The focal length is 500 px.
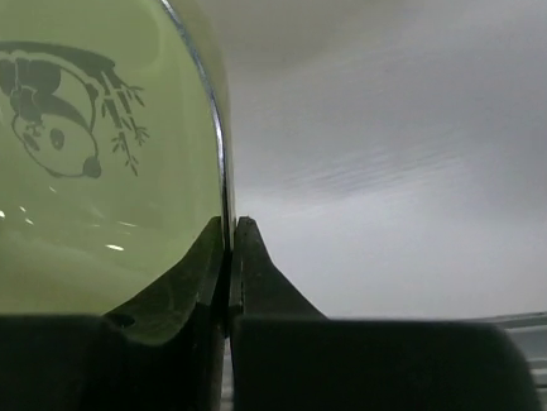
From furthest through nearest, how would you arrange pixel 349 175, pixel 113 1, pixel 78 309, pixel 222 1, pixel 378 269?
1. pixel 378 269
2. pixel 349 175
3. pixel 222 1
4. pixel 78 309
5. pixel 113 1

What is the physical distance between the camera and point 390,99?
0.215 metres

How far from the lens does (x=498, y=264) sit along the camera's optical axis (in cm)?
23.9

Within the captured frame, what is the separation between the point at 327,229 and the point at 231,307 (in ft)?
0.576

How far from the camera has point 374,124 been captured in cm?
22.3

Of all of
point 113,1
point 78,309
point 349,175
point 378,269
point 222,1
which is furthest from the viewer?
point 378,269

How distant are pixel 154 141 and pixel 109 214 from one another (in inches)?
1.40

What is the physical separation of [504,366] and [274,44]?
0.665 feet

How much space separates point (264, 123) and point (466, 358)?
0.212m

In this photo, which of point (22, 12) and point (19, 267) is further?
point (19, 267)

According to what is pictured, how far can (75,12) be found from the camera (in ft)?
0.516

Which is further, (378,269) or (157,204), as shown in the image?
(378,269)

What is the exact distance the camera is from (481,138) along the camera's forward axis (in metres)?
0.211

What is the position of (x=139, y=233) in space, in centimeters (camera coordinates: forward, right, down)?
(18.7, -5.1, 1.0)

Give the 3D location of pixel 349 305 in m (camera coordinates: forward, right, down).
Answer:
(0.279, 0.041, 0.054)

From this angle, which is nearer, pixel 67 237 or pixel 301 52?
pixel 67 237

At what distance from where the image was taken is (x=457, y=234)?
0.237 m

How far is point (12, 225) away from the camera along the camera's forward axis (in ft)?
0.617

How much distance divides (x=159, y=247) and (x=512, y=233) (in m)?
0.156

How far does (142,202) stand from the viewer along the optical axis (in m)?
0.184

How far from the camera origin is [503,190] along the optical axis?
0.220m

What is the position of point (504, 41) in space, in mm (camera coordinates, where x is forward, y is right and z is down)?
(190, 89, -64)

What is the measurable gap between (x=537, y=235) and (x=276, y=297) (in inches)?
7.13
